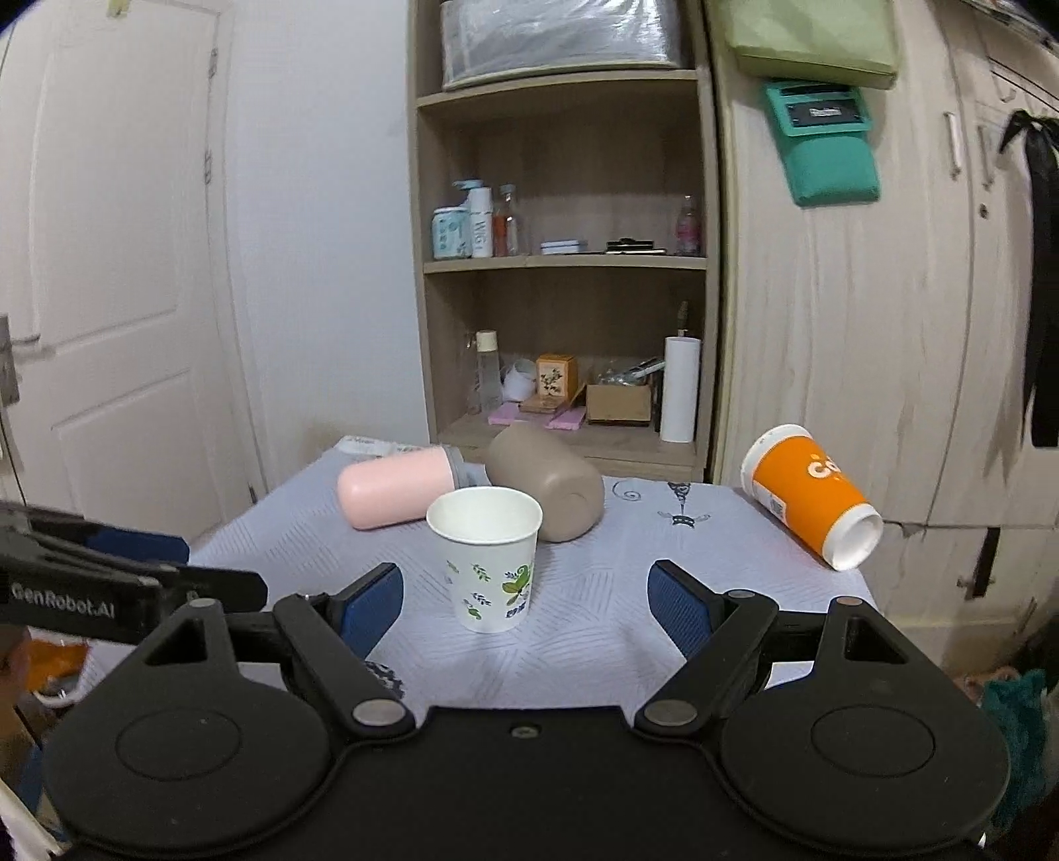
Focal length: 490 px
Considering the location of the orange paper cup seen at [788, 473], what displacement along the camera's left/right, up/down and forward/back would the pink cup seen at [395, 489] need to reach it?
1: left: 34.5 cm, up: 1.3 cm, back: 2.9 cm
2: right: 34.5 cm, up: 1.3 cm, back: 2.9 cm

2

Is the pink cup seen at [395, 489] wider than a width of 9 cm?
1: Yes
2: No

2

